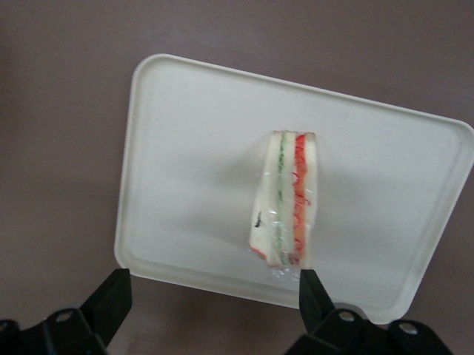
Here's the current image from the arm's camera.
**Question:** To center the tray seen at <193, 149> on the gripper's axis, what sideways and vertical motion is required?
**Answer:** left 3.8 centimetres / up 6.1 centimetres

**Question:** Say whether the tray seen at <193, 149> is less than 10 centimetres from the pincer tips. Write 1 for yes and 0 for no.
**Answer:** 0

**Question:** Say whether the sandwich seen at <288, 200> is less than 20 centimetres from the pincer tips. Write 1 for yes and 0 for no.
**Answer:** 1

